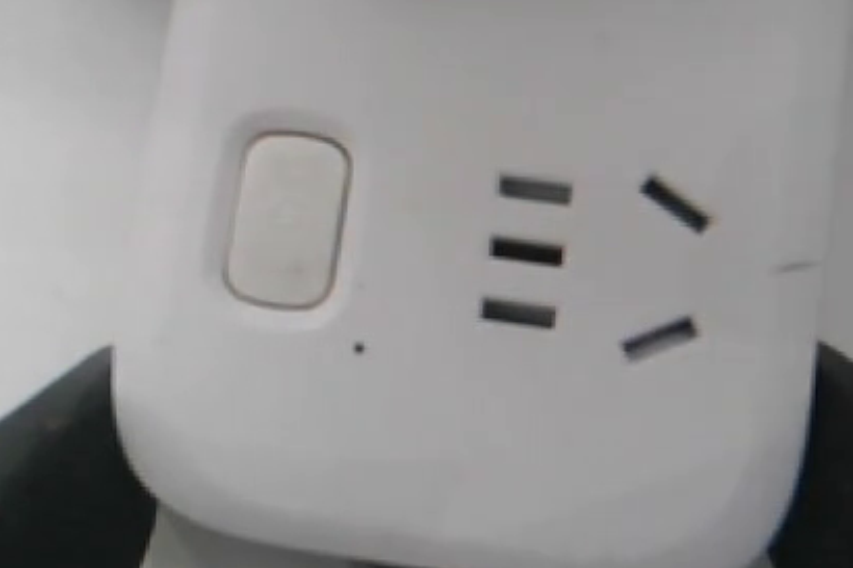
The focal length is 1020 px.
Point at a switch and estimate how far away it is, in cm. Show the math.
Pixel: (296, 173)
Edges: (274, 307), (300, 136)
Size in pixels = √((300 - 274)² + (307 - 136)²) = 173 px
Actual size ≈ 1.7 cm
Distance from the camera = focal length · actual size / size in pixels = 1020 · 1.7 / 173 = 10.0 cm
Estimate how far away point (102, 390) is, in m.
0.10
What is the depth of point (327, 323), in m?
0.10
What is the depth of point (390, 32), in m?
0.10
